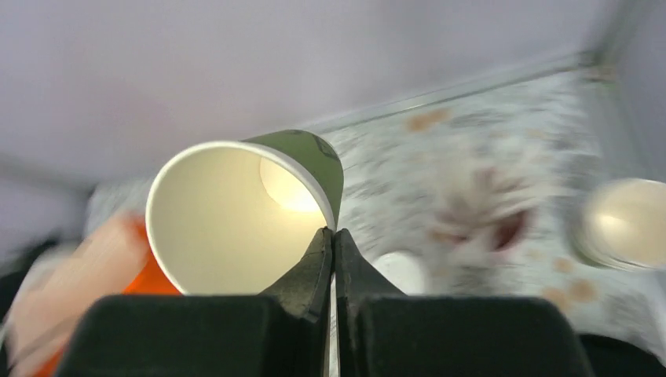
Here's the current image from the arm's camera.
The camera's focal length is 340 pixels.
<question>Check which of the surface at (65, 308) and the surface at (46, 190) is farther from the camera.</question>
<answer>the surface at (46, 190)</answer>
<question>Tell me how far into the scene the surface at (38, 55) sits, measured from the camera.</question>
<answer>47.2 centimetres</answer>
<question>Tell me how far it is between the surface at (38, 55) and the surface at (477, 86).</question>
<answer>68.5 centimetres</answer>
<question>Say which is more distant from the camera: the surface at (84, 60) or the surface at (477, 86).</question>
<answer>the surface at (477, 86)</answer>
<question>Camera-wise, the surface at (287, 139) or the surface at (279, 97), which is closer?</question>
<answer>the surface at (287, 139)</answer>
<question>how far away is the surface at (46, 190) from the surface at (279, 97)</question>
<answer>67.6 centimetres</answer>
